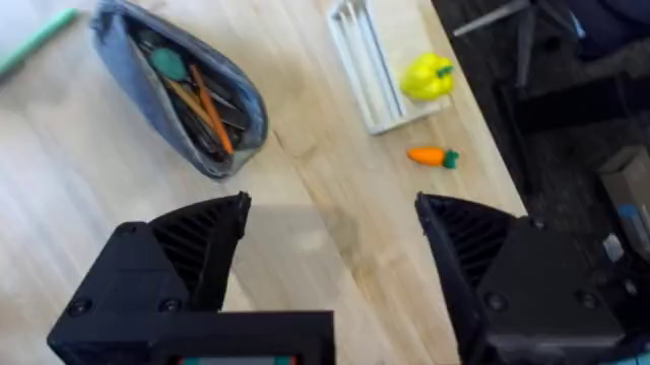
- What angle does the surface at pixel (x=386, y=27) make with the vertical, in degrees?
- 85°.
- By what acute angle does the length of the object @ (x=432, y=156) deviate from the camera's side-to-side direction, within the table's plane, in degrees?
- 9°.
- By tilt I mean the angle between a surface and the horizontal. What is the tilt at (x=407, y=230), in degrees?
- 0°.
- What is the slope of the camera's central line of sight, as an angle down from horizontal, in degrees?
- 74°.
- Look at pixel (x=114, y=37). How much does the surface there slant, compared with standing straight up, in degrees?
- 32°.
